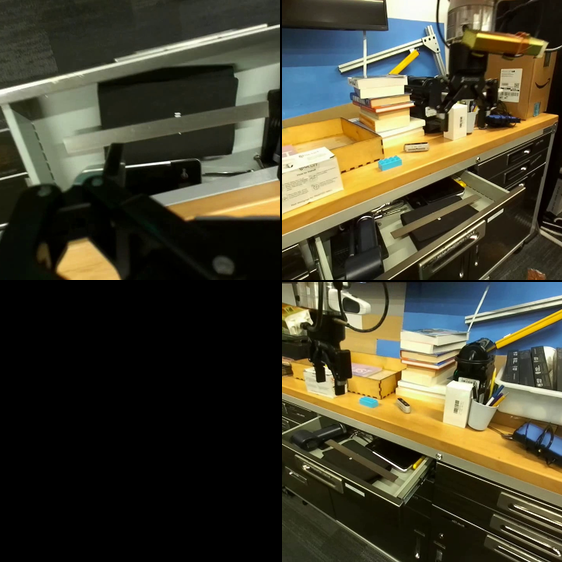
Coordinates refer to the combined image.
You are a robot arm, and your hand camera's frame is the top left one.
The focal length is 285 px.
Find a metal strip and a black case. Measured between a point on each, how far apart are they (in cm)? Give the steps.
Metal strip: at (143, 132), depth ≈ 46.8 cm
Black case: at (170, 96), depth ≈ 45.7 cm
Offset across the image ≈ 7.2 cm
Depth offset = 46.8 − 45.7 = 1.1 cm
Straight-line distance = √(offset across the image² + depth offset²) = √(7.2² + 1.1²) = 7.3 cm
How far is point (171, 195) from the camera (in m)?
0.422
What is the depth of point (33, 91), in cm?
37.5
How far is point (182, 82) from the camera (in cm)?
45.1
